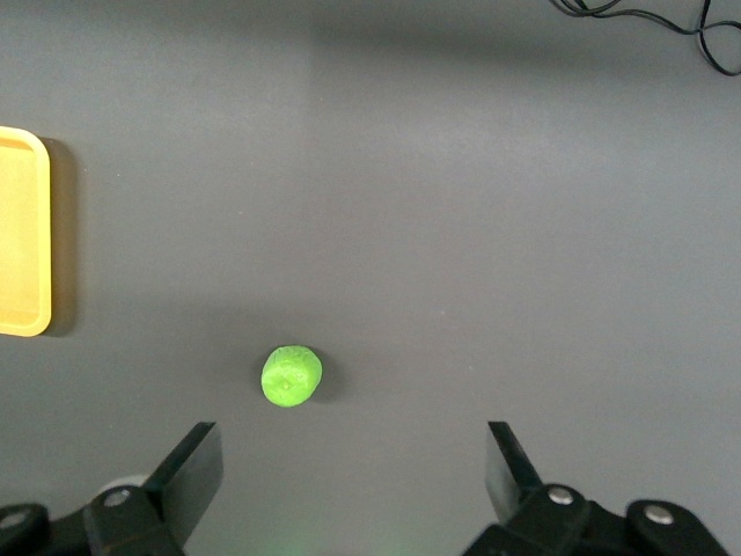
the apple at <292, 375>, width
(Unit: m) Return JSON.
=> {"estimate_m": 0.079}
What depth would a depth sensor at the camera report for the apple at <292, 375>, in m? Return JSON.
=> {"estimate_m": 0.540}
